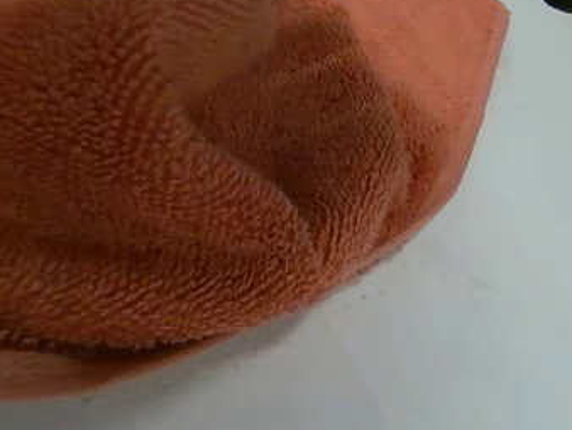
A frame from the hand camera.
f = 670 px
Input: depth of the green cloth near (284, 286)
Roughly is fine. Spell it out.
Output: no green cloth in this image
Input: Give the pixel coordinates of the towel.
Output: (148, 132)
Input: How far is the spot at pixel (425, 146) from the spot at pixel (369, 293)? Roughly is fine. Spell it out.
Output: sixty-one millimetres
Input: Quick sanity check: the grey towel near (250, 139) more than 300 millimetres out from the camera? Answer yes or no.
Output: no grey towel in view
